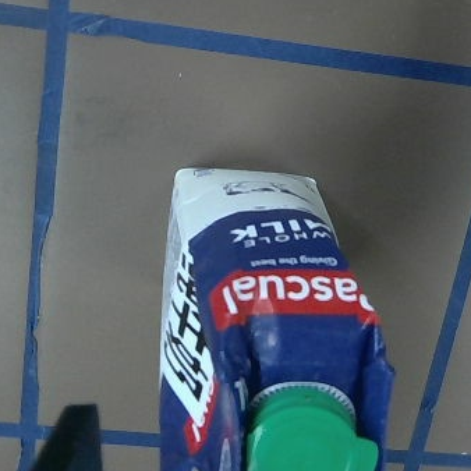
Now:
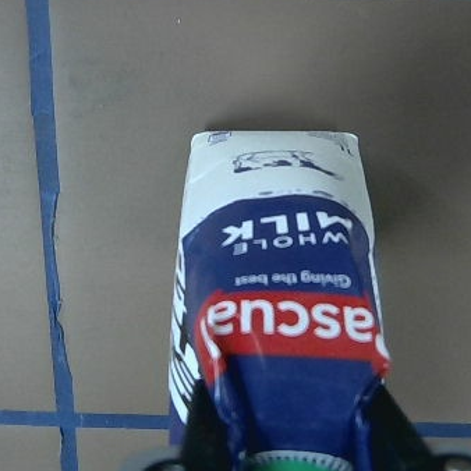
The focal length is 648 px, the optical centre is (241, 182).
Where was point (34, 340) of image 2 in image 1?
[8, 353]
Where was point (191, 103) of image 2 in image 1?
[182, 146]
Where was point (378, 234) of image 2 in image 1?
hidden
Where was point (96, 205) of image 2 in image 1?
[85, 229]
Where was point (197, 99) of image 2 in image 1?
[187, 143]
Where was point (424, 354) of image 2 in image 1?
hidden
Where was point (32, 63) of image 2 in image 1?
[44, 97]
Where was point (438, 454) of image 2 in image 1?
on the gripper
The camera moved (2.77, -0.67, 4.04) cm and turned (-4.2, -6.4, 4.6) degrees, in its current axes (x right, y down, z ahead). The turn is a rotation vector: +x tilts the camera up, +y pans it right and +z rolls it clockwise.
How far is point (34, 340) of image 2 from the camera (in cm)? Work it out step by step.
Match in image 1: (8, 353)
Lens distortion: small
Corrected for the turn = (8, 353) rotated by (4.2, 6.4, -4.6) degrees = (102, 313)
Disparity in x = 102 − 34 = 68 px
Pixels from centre = 102 − 241 = -139 px
Depth = (focal length × move right − pixels from centre × move ahead) ÷ disparity = (648 × 2.77 − (-139) × 4.04) ÷ 68 = (1794.96 − (-561.56)) ÷ 68 = 2356.52 ÷ 68 = 34.7 cm
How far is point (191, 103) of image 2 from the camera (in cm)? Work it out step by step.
Match in image 1: (182, 146)
Lens distortion: small
Corrected for the turn = (182, 146) rotated by (4.2, 6.4, -4.6) degrees = (250, 100)
Disparity in x = 250 − 191 = 59 px
Pixels from centre = 250 − 241 = 9 px
Depth = (focal length × move right − pixels from centre × move ahead) ÷ disparity = (648 × 2.77 − 9 × 4.04) ÷ 59 = (1794.96 − 36.36) ÷ 59 = 1758.6 ÷ 59 = 29.8 cm
